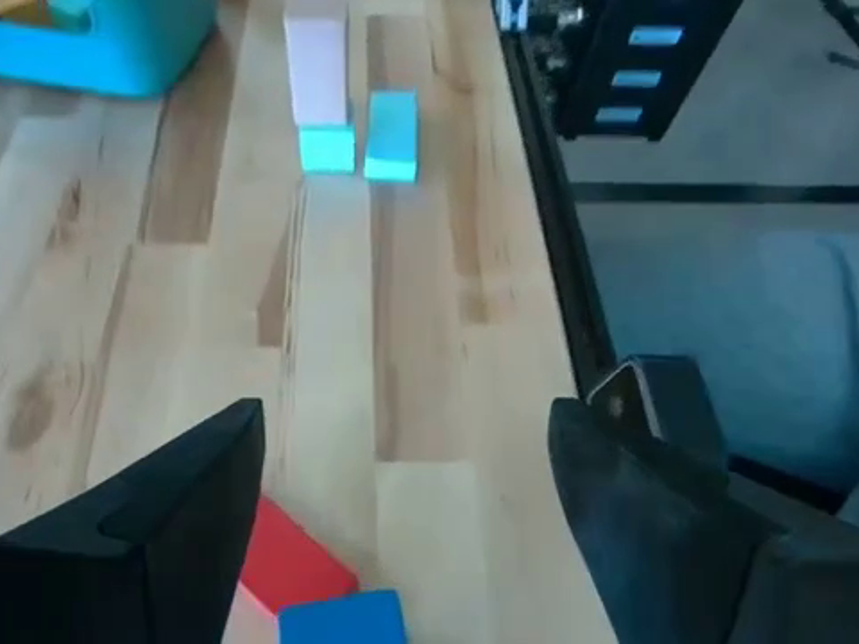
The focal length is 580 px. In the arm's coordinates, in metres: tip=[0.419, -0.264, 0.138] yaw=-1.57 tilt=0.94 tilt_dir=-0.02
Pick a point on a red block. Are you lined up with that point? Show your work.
Red block: at (294, 575)
Going straight down, the gripper lands at: (379, 578)
Offset right in the image ≈ -0.032 m
Offset up in the image ≈ -0.002 m
Image right, in the arm's axes = (cos(yaw), sin(yaw)) = (cos(-1.57), sin(-1.57)) = (0.001, -1.000)
Image up, in the arm's axes = (-sin(yaw), cos(yaw)) = (1.000, 0.001)
Move = offset right · image right + offset up · image up = -0.032 · (0.001, -1.000) + (-0.002) · (1.000, 0.001) = (-0.002, 0.032) m
New position = tip + move = (0.419, -0.264) + (-0.002, 0.032) = (0.417, -0.232) m
Length of the move = √((-0.002)² + 0.032²) = 0.032 m
Lined up (within 0.02 m)? 0.032 ≥ 0.02, so no
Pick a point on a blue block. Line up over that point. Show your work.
Blue block: at (358, 618)
Going straight down, the gripper lands at: (379, 578)
Offset right in the image ≈ -0.009 m
Offset up in the image ≈ -0.026 m
Image right, in the arm's axes = (cos(yaw), sin(yaw)) = (cos(-1.57), sin(-1.57)) = (0.001, -1.000)
Image up, in the arm's axes = (-sin(yaw), cos(yaw)) = (1.000, 0.001)
Move = offset right · image right + offset up · image up = -0.009 · (0.001, -1.000) + (-0.026) · (1.000, 0.001) = (-0.026, 0.009) m
New position = tip + move = (0.419, -0.264) + (-0.026, 0.009) = (0.393, -0.255) m
Length of the move = √((-0.026)² + 0.009²) = 0.028 m
Lined up before moving (within 0.02 m)? 0.028 ≥ 0.02, so no
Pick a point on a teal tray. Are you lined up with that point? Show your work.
Teal tray: at (124, 59)
Going straight down, the gripper lands at: (379, 578)
Offset right in the image ≈ -0.146 m
Offset up in the image ≈ 0.273 m
Image right, in the arm's axes = (cos(yaw), sin(yaw)) = (cos(-1.57), sin(-1.57)) = (0.001, -1.000)
Image up, in the arm's axes = (-sin(yaw), cos(yaw)) = (1.000, 0.001)
Move = offset right · image right + offset up · image up = -0.146 · (0.001, -1.000) + 0.273 · (1.000, 0.001) = (0.273, 0.146) m
New position = tip + move = (0.419, -0.264) + (0.273, 0.146) = (0.692, -0.118) m
Length of the move = √(0.273² + 0.146²) = 0.310 m
Lined up (within 0.02 m)? 0.310 ≥ 0.02, so no
